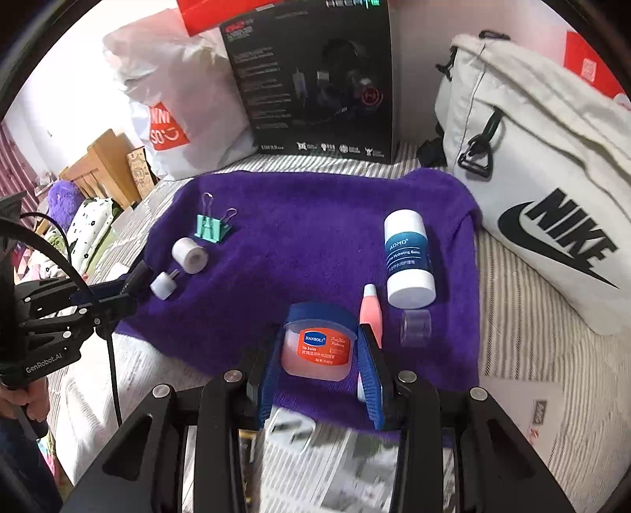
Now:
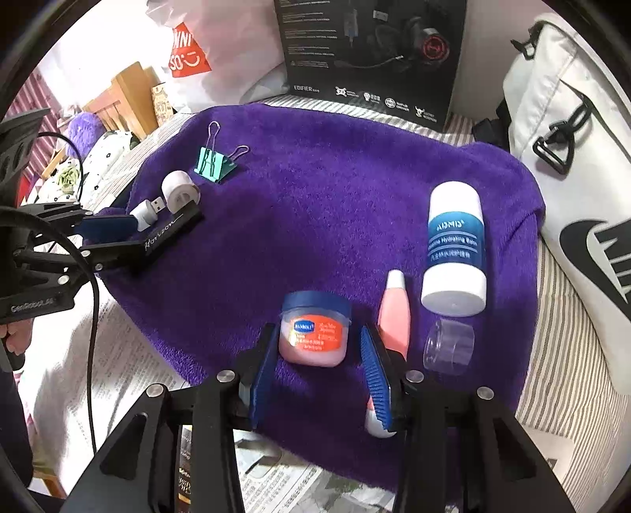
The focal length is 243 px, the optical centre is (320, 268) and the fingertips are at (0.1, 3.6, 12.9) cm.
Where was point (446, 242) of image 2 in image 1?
[397, 256]
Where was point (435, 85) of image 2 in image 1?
[376, 126]
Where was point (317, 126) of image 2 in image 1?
[289, 184]
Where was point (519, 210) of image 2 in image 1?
[456, 215]
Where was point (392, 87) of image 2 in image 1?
[343, 135]
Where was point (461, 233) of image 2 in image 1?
[406, 248]
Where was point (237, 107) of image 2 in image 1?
[221, 176]
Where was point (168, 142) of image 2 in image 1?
[166, 213]
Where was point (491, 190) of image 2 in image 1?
[433, 205]
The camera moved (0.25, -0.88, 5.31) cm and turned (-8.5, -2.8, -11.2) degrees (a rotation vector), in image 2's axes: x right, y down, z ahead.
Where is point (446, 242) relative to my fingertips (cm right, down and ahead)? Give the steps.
Same point in image 1: (397, 256)
Lens distortion: too large to triangulate
Depth ~ 11.2 cm
Right of the camera ~ 6.4 cm
Down from the camera ~ -1.4 cm
Offset = (right, down, depth) - fingertips = (6.4, -1.4, 11.2) - (0.1, 3.6, 12.9) = (6.3, -5.0, -1.7) cm
Would the fingertips close on that exact spot? no
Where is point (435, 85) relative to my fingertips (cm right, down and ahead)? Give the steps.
Same point in image 1: (376, 126)
Lens distortion: too large to triangulate
Depth ~ 17.1 cm
Right of the camera ~ 11.5 cm
Down from the camera ~ -18.4 cm
Offset = (right, down, depth) - fingertips = (11.5, -18.4, 17.1) - (0.1, 3.6, 12.9) = (11.4, -22.0, 4.2) cm
Would the fingertips close on that exact spot? no
